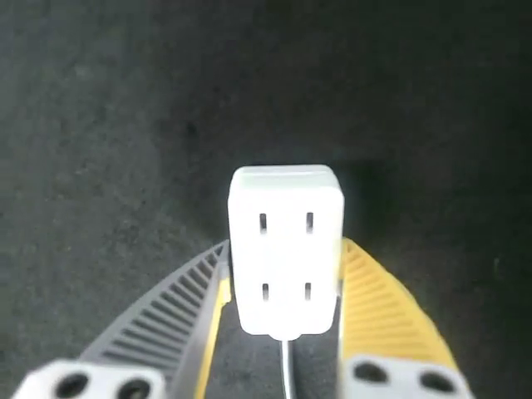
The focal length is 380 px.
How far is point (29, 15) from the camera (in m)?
0.105
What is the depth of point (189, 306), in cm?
9.6
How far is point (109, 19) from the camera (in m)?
0.104
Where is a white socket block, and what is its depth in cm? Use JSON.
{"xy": [285, 208], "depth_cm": 9.7}
